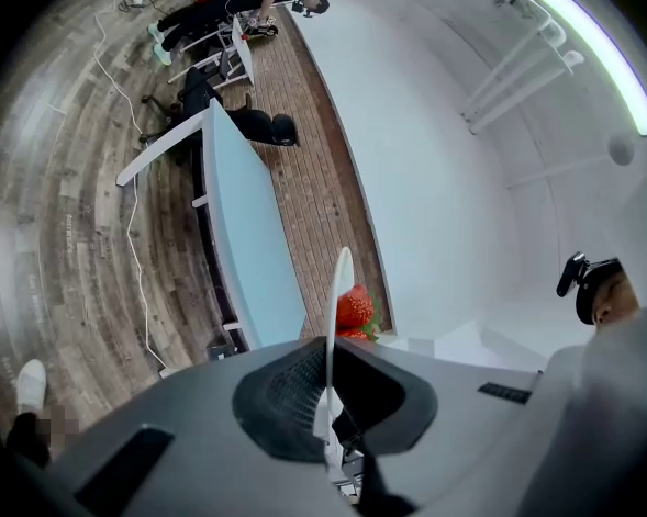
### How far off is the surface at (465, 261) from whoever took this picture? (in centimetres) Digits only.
114.7

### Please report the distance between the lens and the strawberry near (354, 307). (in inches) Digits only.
5.0

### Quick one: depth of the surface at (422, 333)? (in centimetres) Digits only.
108.5

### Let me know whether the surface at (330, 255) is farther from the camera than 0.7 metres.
yes

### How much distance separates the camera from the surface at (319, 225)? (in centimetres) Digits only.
125.1

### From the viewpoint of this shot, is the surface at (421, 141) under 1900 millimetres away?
yes

